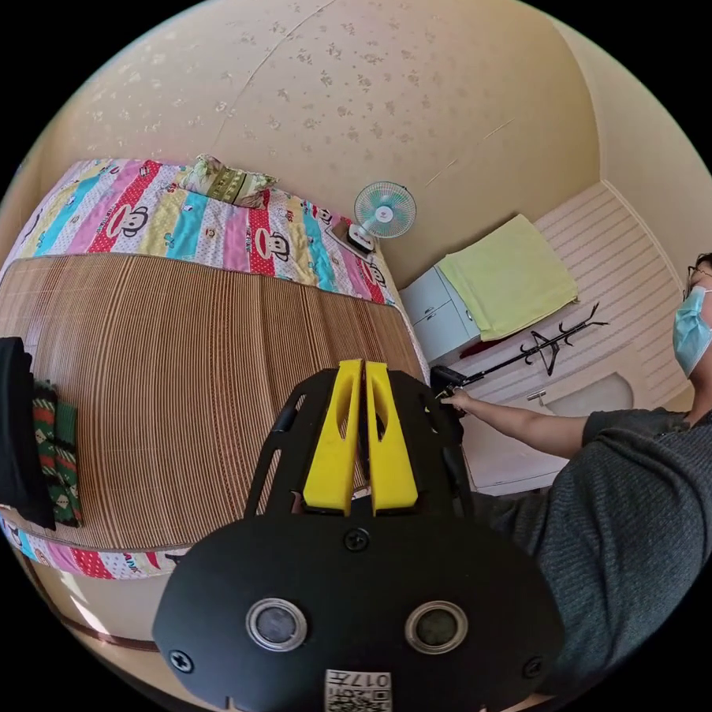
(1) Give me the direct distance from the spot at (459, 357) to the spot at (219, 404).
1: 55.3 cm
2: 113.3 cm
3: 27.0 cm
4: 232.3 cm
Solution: 4
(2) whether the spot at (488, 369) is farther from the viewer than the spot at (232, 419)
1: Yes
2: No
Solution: 1
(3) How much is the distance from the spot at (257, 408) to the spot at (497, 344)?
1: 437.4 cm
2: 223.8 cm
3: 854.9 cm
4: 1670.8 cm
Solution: 2
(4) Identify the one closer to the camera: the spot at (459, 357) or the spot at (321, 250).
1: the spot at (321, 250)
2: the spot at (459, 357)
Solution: 1
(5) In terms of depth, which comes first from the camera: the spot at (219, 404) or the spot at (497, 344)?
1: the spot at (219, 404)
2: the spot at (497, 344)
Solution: 1
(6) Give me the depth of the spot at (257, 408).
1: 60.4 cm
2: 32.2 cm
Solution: 1
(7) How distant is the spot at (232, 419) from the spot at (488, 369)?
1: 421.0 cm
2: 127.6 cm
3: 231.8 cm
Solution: 3
